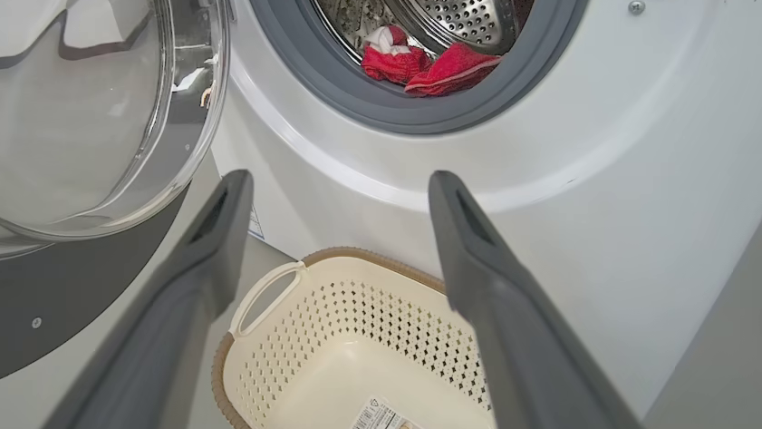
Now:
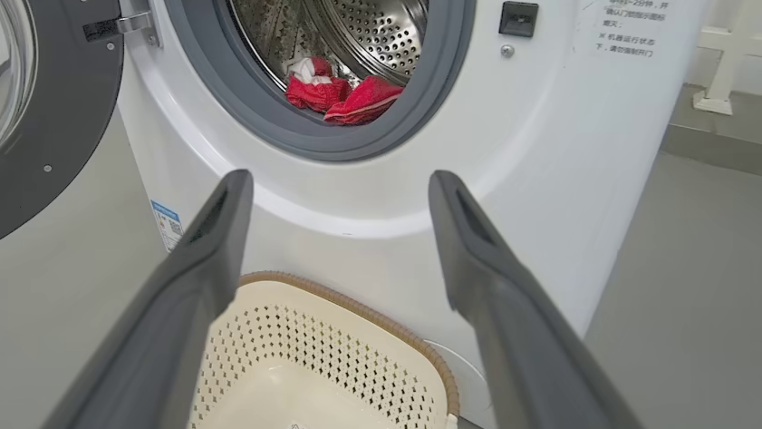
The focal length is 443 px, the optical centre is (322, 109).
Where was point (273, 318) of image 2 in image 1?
[348, 294]
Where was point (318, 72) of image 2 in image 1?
[396, 41]
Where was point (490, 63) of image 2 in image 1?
[614, 22]
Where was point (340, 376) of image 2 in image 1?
[418, 353]
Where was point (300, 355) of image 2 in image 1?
[375, 331]
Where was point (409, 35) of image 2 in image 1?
[482, 1]
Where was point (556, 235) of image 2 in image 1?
[683, 211]
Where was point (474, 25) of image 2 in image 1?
out of view
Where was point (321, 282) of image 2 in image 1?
[401, 258]
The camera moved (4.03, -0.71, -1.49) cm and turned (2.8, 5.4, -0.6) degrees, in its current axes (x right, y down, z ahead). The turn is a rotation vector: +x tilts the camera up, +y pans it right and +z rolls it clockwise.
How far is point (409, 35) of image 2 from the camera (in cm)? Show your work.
Same point in image 1: (482, 1)
Lens distortion: small
Without the rotation = (482, 1) rotated by (-2.8, -5.4, 0.6) degrees = (436, 28)
Disparity in x = 436 - 409 = 27 px
Pixels from centre = 436 - 322 = 114 px
Depth = (focal length * move right - pixels from centre * move ahead) / disparity = (443 * 4.03 - 114 * (-1.49)) / 27 = (1785.29 - (-169.86)) / 27 = 1955.15 / 27 = 72.4 cm
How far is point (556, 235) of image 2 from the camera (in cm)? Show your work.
Same point in image 1: (683, 211)
Lens distortion: too large to triangulate
Depth by eye ~ 31.5 cm
